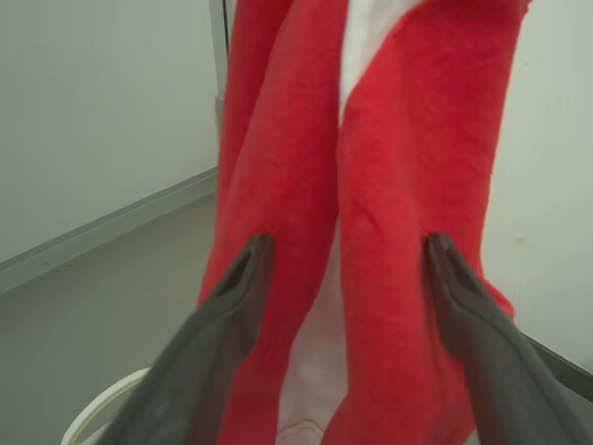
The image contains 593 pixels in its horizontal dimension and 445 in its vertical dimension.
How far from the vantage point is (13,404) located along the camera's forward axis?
1.824 ft

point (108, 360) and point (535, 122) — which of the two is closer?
point (535, 122)

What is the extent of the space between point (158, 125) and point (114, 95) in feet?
0.279

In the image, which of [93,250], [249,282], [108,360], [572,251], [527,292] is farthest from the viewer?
[93,250]

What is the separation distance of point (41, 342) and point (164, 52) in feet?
1.621

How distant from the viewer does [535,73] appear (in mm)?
408

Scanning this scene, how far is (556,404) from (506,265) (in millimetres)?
550

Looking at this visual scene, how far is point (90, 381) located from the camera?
59.3 centimetres

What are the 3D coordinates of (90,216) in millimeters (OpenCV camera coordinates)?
(-348, -10, 719)

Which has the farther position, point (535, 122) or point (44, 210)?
point (44, 210)

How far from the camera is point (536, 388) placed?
5.8 centimetres

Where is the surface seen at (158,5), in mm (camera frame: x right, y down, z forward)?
(-208, -334, 633)

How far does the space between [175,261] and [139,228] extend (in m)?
0.089

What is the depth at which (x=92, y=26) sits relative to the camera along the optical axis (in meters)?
0.593

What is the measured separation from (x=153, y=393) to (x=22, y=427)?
0.615 metres

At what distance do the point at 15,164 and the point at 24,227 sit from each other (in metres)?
0.103

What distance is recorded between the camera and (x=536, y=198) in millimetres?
458

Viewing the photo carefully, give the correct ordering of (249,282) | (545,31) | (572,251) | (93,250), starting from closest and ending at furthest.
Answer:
1. (249,282)
2. (545,31)
3. (572,251)
4. (93,250)

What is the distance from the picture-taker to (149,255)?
0.809 metres

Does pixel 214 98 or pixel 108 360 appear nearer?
pixel 108 360

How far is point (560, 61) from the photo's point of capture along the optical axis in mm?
383

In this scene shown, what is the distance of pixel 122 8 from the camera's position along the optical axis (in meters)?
0.605

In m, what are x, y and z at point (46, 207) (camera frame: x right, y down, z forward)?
(-0.387, -0.022, 0.665)
